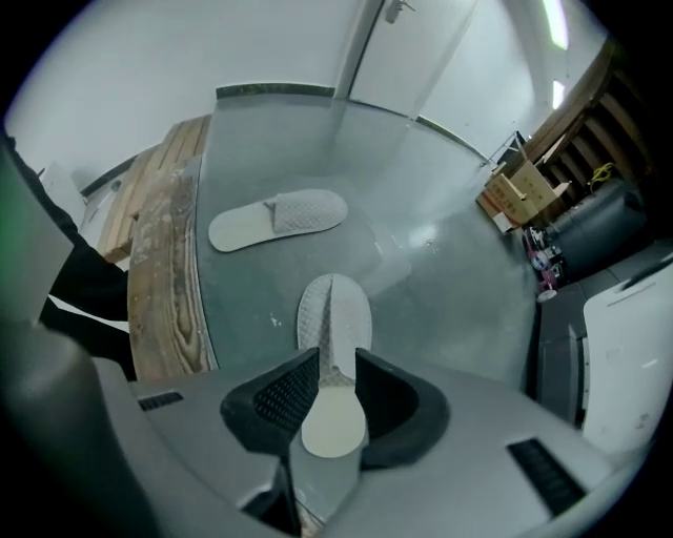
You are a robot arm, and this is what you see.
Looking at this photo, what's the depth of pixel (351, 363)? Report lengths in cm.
Approx. 20.2 centimetres.
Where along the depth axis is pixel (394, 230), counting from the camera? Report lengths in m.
Approx. 0.363 metres.
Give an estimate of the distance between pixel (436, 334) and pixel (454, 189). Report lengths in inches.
Approx. 30.0 inches.
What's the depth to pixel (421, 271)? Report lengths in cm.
Approx. 33.1 centimetres.
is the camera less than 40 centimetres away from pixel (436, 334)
Yes.
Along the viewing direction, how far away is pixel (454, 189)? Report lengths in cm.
Approx. 63.8 centimetres.
